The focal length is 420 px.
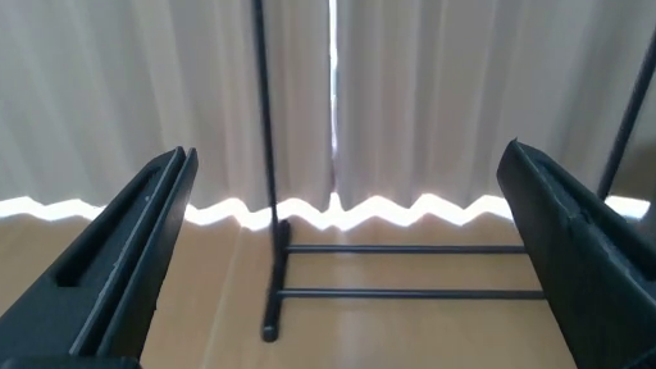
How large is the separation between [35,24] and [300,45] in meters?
0.653

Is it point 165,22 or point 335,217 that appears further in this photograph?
point 335,217

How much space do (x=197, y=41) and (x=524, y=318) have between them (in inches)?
39.97

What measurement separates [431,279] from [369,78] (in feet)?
1.747

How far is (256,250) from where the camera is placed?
114.9 centimetres

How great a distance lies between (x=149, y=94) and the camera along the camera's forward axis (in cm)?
108.8

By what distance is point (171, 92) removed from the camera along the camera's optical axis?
42.72 inches

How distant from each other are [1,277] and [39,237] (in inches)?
5.95

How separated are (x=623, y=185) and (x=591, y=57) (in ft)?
1.407

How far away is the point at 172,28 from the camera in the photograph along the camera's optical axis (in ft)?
3.251

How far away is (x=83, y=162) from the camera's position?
1207 mm

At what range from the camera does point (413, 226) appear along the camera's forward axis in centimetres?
123.2

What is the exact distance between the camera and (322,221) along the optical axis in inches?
49.17

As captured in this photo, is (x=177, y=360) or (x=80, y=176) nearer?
(x=177, y=360)

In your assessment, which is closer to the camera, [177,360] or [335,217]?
[177,360]

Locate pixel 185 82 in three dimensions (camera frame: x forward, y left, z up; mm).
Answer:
(1065, 372, 265)

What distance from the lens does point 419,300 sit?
1014 mm

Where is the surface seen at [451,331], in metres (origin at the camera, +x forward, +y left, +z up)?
(0.945, -0.274, -0.326)

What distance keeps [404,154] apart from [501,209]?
0.361 metres

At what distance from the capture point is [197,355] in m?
0.890

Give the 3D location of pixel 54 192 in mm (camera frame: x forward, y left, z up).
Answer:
(1268, 854, -25)
